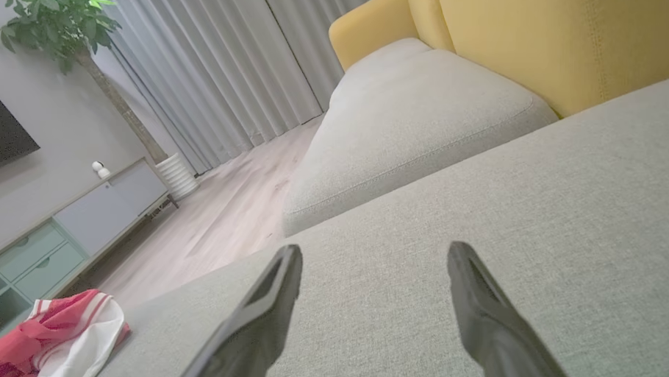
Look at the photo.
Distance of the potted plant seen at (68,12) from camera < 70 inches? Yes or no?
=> No
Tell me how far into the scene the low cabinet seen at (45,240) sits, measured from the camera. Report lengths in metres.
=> 2.159 metres
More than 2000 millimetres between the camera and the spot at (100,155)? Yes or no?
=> Yes
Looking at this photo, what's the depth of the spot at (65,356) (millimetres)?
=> 432 millimetres
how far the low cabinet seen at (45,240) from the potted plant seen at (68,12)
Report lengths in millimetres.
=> 1909 millimetres
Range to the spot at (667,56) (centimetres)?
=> 47.2 centimetres
